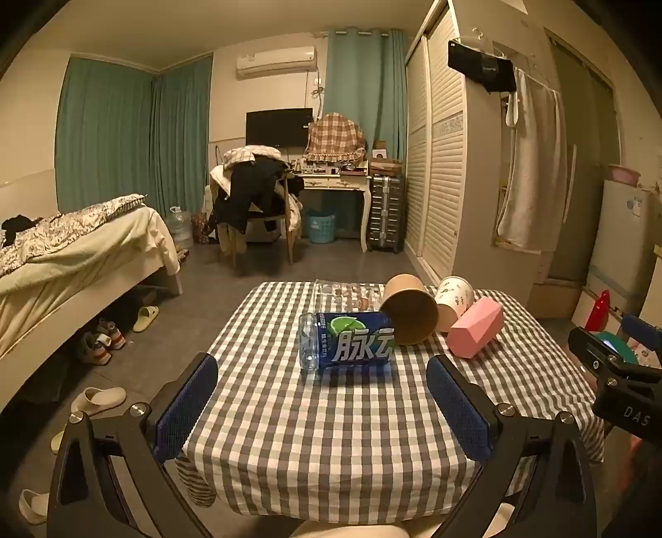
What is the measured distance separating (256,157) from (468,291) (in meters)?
1.51

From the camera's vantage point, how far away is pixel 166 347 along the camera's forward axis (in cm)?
105.5

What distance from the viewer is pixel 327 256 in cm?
224.3

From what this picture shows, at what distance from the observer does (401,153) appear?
2.31 metres

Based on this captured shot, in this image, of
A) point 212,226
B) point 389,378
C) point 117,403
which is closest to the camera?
point 389,378

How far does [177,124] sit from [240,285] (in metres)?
2.61

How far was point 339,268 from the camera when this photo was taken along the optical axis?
6.552ft

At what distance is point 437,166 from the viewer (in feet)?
4.92

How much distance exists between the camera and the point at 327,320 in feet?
0.96

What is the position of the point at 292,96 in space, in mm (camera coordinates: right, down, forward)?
(-314, -2015, 2199)

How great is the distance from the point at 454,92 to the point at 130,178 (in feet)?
11.42

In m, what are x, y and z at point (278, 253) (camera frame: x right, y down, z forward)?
(-0.399, -0.280, 2.322)

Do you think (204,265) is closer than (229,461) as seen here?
No

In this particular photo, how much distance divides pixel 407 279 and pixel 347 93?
2.65m

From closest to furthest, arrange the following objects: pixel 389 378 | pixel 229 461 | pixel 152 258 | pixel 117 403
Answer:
pixel 229 461, pixel 389 378, pixel 117 403, pixel 152 258

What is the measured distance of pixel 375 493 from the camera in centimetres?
16.7

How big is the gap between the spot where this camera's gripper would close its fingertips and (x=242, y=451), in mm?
160

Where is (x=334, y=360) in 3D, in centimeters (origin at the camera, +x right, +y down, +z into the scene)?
(1.5, 8.6, 27.8)

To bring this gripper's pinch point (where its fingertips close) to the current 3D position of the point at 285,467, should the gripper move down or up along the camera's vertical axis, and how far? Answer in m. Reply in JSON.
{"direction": "down", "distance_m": 0.131}

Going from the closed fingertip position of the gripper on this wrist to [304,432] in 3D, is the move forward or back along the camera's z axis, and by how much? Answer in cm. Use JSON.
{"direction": "forward", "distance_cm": 9.1}

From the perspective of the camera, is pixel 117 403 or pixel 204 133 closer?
pixel 117 403

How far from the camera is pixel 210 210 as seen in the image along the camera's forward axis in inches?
103.89

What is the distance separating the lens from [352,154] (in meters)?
2.25

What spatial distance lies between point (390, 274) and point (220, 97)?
280.9 cm

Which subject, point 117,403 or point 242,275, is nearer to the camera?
point 117,403

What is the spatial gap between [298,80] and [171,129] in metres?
1.81

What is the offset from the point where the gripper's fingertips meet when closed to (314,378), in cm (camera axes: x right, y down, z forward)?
(-0.9, 8.0, 16.3)
